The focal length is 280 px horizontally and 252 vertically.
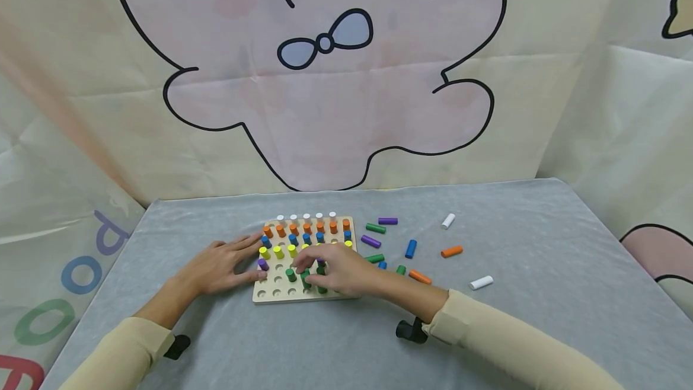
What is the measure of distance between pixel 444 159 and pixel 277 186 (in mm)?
394

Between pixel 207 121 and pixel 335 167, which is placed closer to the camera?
pixel 207 121

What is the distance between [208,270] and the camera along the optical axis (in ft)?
1.475

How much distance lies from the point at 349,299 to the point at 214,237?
321mm

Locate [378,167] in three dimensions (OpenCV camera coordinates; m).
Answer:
(0.074, -0.068, 0.629)

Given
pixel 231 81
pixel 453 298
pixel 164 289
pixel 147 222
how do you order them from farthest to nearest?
pixel 147 222
pixel 231 81
pixel 164 289
pixel 453 298

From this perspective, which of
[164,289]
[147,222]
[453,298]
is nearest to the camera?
[453,298]

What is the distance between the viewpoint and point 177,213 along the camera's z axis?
63.6 centimetres

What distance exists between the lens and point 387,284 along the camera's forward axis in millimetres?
360

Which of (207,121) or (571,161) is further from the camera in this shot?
(571,161)

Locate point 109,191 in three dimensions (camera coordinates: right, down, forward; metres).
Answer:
(-0.489, -0.008, 0.557)

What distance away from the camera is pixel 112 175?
0.612m

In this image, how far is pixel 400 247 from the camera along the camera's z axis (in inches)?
21.43

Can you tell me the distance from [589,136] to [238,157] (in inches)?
29.53

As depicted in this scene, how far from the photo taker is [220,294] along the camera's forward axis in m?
0.480

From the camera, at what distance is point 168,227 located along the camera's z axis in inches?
23.85

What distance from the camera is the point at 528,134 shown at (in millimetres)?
593

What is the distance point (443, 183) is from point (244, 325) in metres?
0.538

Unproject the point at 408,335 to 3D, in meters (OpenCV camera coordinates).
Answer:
(0.087, 0.216, 0.380)

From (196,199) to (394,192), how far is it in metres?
0.487

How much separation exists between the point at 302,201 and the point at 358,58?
34.7 centimetres

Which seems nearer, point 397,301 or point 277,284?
point 397,301

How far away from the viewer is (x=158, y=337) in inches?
13.38
